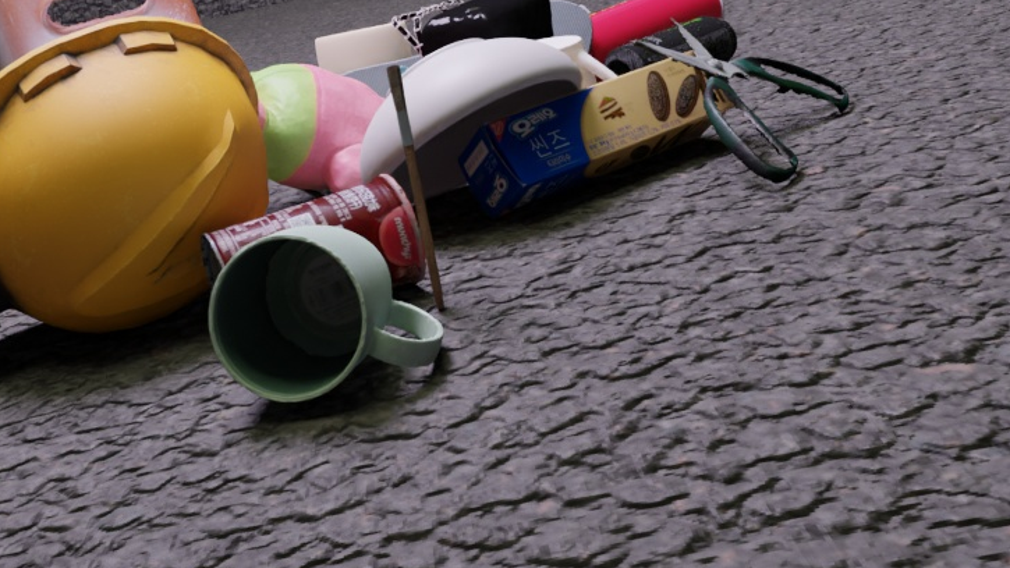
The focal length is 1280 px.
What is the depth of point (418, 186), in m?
0.73
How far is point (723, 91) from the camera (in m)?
0.90
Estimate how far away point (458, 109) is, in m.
0.90
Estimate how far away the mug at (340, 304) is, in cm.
67.4
